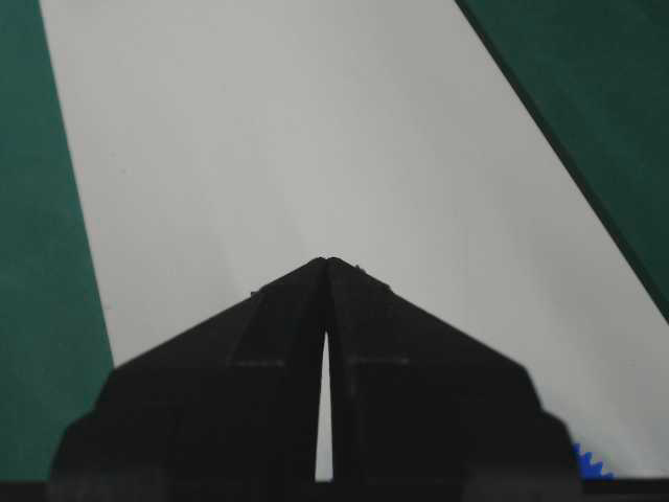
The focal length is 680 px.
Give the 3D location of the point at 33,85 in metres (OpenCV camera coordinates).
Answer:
(-0.184, -0.109, 0.420)

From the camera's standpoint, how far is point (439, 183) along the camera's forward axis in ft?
1.08

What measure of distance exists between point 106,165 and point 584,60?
0.901 feet

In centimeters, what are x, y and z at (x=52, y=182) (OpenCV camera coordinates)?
(-15.7, -4.4, 38.4)

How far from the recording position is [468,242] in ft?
1.02

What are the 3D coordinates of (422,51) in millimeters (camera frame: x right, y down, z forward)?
(50, -112, 365)

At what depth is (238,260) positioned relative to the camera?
1.091ft

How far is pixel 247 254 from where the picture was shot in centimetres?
33.3

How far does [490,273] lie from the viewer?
0.30 meters

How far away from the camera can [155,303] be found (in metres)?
0.33

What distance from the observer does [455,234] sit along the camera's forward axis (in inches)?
12.36

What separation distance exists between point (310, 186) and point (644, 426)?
18.4cm

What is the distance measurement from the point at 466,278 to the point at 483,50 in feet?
0.44

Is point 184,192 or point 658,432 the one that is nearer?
point 658,432

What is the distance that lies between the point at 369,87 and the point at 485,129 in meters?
0.07

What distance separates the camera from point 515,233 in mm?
309

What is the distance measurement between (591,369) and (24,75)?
369 millimetres

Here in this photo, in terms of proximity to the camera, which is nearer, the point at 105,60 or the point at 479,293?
the point at 479,293

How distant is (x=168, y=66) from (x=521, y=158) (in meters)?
0.21

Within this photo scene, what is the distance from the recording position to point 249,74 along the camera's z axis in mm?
384
